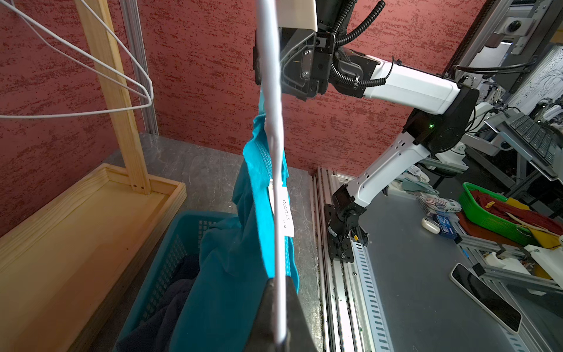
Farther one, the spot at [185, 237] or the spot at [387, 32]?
The spot at [387, 32]
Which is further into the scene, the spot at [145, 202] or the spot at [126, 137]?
The spot at [145, 202]
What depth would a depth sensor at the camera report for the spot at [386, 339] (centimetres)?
43.9cm
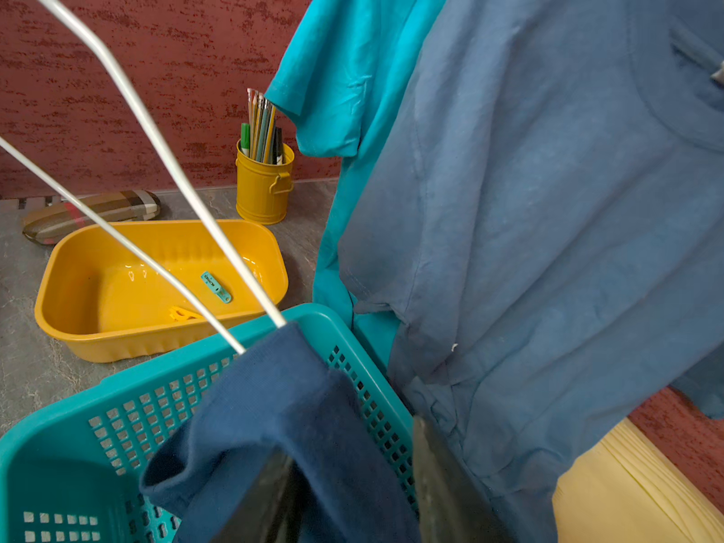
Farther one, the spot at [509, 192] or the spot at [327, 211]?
The spot at [327, 211]
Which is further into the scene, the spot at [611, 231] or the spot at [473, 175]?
The spot at [611, 231]
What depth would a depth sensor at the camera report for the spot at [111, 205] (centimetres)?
43.2cm
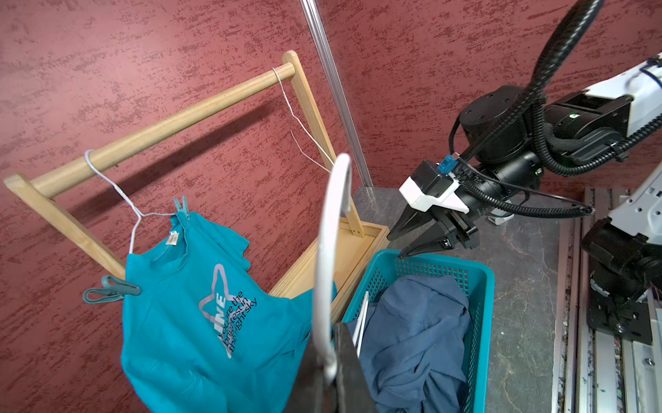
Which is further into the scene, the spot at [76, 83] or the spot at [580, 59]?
The spot at [580, 59]
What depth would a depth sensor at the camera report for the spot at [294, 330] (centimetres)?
61.8cm
